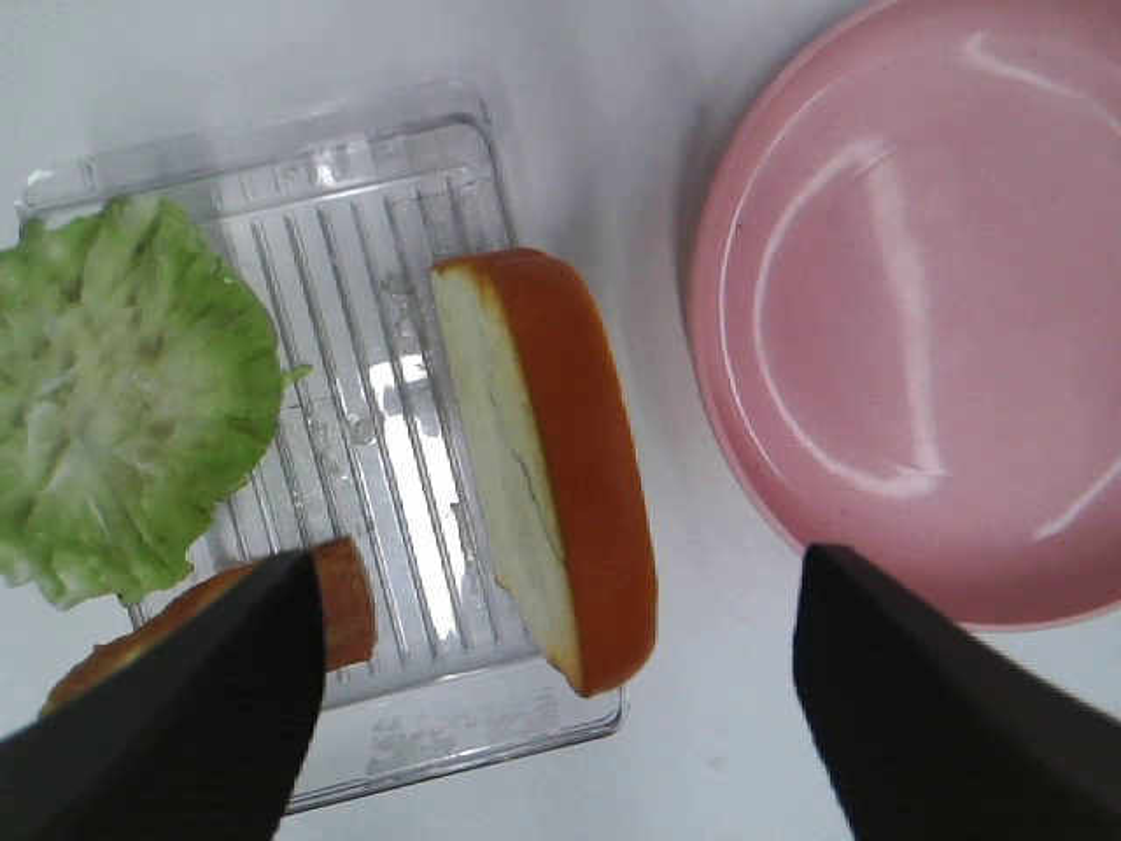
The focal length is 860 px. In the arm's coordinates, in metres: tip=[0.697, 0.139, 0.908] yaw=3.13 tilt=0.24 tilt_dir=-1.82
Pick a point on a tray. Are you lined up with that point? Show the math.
Tray: pixel (333, 205)
Where the gripper would land: (537, 513)
Error right in the picture ≈ -0.062 m
Error up in the picture ≈ 0.066 m
Picture right, in the arm's axes = (cos(yaw), sin(yaw)) = (cos(3.13), sin(3.13)) = (-1.000, 0.012)
Picture up, in the arm's axes = (-sin(yaw), cos(yaw)) = (-0.012, -1.000)
Move = error right * picture right + error up * picture up = -0.062 * (-1.000, 0.012) + 0.066 * (-0.012, -1.000) = (0.061, -0.067) m
Target = tip + move = (0.697, 0.139) + (0.061, -0.067) = (0.758, 0.072) m
Length of the move = sqrt(0.061^2 + (-0.067)^2) = 0.091 m
Lined up (within 0.02 m)? 0.091 >= 0.02, so no
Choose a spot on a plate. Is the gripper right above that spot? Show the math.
Plate: pixel (904, 284)
Where the gripper would land: (537, 513)
Error right in the picture ≈ 0.133 m
Error up in the picture ≈ 0.045 m
Picture right, in the arm's axes = (cos(yaw), sin(yaw)) = (cos(3.13), sin(3.13)) = (-1.000, 0.012)
Picture up, in the arm's axes = (-sin(yaw), cos(yaw)) = (-0.012, -1.000)
Move = error right * picture right + error up * picture up = 0.133 * (-1.000, 0.012) + 0.045 * (-0.012, -1.000) = (-0.134, -0.043) m
Target = tip + move = (0.697, 0.139) + (-0.134, -0.043) = (0.563, 0.096) m
Length of the move = sqrt((-0.134)^2 + (-0.043)^2) = 0.141 m
Lined up (within 0.02 m)? 0.141 >= 0.02, so no
